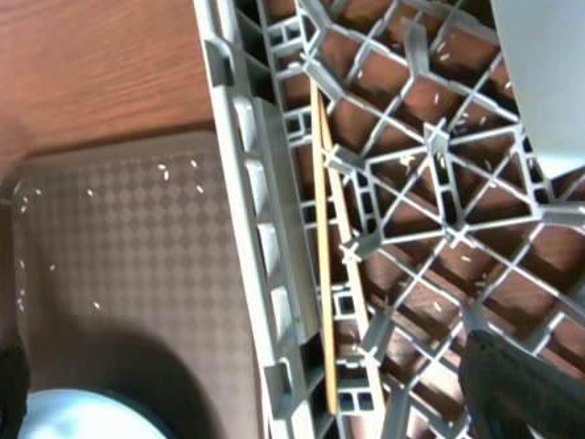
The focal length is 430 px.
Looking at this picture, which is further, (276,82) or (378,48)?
(276,82)

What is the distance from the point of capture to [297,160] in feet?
1.045

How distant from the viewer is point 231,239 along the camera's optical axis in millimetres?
346

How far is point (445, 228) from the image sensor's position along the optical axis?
0.282 metres

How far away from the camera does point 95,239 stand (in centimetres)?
39.0

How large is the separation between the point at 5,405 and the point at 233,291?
0.267 meters

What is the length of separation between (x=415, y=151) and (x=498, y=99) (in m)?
0.057

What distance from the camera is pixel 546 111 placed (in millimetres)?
181

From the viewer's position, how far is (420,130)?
0.296 m

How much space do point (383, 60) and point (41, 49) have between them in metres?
0.345

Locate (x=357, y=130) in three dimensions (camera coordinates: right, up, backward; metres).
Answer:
(0.045, 0.063, -0.309)

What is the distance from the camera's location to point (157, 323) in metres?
0.370

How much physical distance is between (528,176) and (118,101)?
33.3 cm

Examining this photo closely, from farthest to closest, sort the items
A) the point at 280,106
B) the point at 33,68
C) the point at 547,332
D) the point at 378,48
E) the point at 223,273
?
the point at 33,68
the point at 223,273
the point at 280,106
the point at 378,48
the point at 547,332

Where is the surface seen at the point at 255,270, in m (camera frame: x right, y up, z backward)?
(-0.021, -0.028, -0.237)

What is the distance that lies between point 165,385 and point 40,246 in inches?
7.60

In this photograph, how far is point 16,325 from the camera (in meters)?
0.426

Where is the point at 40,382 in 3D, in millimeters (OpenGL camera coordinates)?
(-261, -170, -417)

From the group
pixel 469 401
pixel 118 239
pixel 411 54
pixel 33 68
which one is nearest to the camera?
pixel 469 401

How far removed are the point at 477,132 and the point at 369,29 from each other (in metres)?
0.104

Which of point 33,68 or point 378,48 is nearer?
point 378,48

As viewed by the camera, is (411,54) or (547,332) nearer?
(411,54)

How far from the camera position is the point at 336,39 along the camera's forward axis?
31.0 cm
